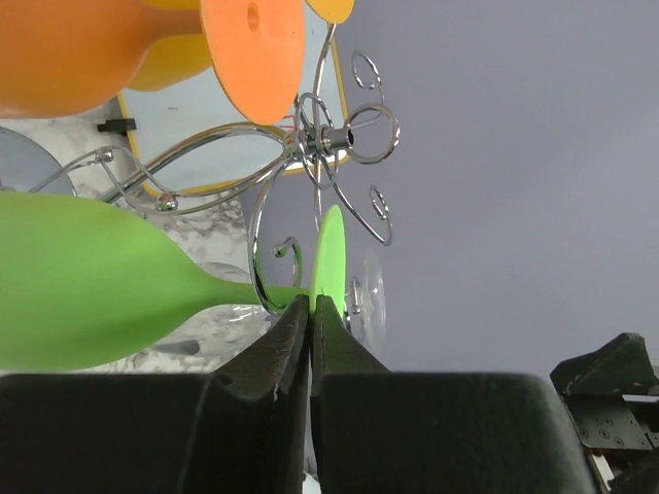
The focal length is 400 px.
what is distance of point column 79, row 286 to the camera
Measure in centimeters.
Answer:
Point column 79, row 286 sits about 12.5 centimeters away.
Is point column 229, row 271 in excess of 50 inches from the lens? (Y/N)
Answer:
N.
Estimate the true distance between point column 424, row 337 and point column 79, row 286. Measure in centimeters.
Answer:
approx 66.1 centimeters
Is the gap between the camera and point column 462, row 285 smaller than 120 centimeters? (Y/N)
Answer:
Y.
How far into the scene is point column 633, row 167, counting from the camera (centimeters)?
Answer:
Depth: 55.5 centimeters.
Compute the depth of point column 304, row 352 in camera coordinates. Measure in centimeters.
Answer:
Maybe 9.1 centimeters.
